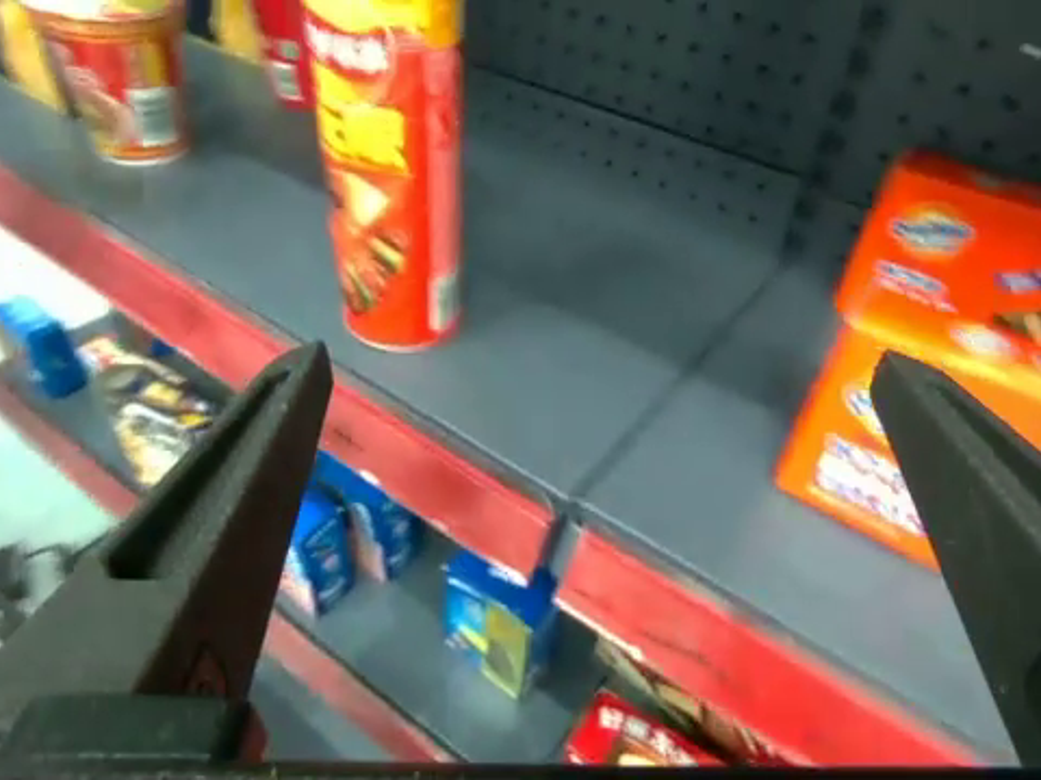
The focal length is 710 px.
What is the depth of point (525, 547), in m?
0.337
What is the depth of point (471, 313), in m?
0.424
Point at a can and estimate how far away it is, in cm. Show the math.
Location: (382, 176)
Endpoints: (326, 175), (460, 175)
Size in pixels = 460 - 326 = 134 px
True size ≈ 6.5 cm
Distance = focal length × true size / size in pixels = 710 × 6.5 / 134 = 34.4 cm
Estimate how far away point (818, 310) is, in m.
0.466
